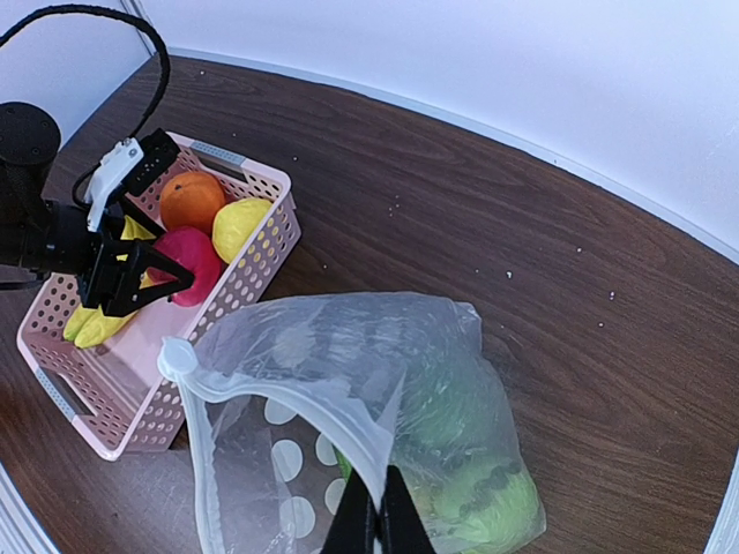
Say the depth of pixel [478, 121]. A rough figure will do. 46 centimetres
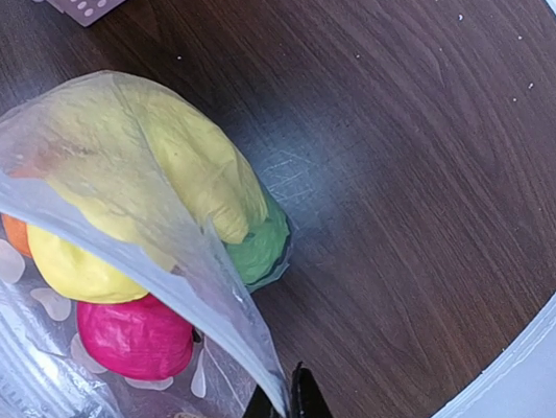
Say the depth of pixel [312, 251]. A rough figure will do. 30 centimetres
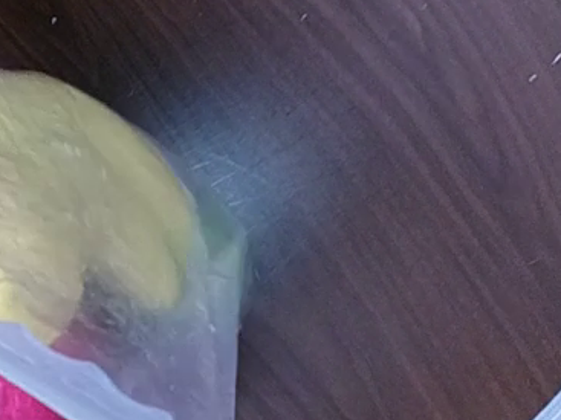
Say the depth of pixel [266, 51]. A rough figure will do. 32 centimetres
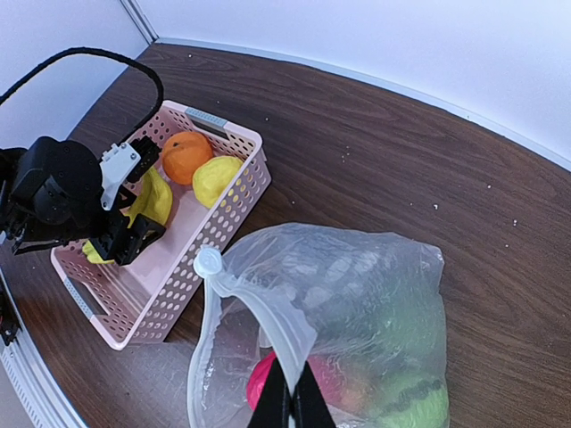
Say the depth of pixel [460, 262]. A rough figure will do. 31 centimetres
